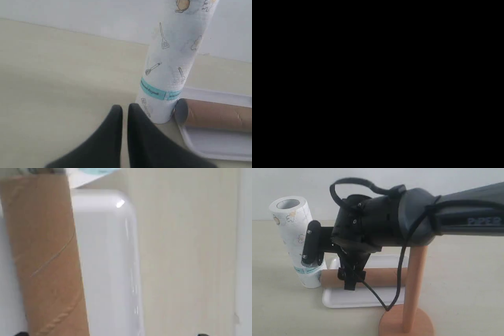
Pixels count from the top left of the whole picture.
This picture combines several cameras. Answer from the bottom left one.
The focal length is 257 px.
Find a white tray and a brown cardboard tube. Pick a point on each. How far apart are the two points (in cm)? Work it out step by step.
White tray: at (112, 272), depth ≈ 28.1 cm
Brown cardboard tube: at (49, 283), depth ≈ 18.7 cm
Gap across the image ≈ 4.6 cm
Depth gap = 28.1 - 18.7 = 9.4 cm
Total distance = sqrt(gap across the image^2 + depth gap^2) = sqrt(4.6^2 + 9.4^2) = 10.5 cm
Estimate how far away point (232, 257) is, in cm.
43.9
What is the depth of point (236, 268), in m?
0.450
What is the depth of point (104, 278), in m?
0.276
